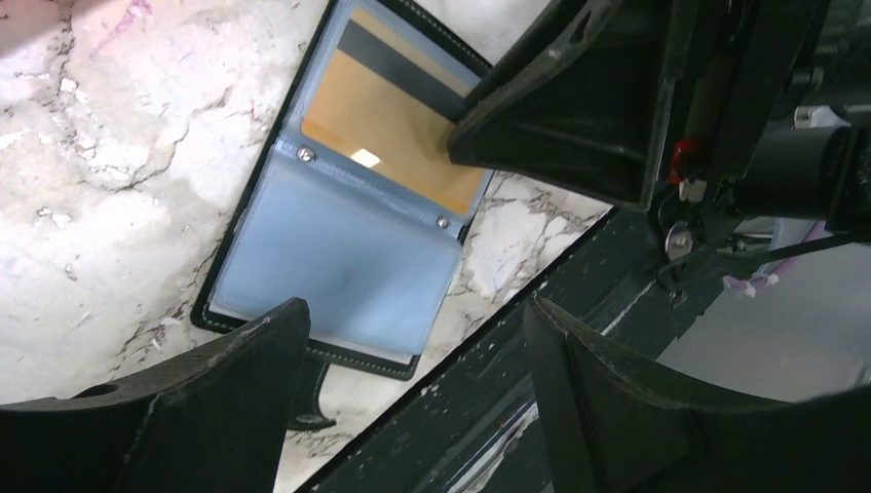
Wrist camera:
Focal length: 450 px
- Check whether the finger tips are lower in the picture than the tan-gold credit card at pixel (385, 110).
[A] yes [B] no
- [A] yes
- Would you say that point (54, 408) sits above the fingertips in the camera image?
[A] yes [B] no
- [B] no
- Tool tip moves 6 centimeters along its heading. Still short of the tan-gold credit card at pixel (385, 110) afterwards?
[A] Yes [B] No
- [A] Yes
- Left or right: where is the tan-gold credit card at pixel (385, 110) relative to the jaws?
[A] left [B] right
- [A] left
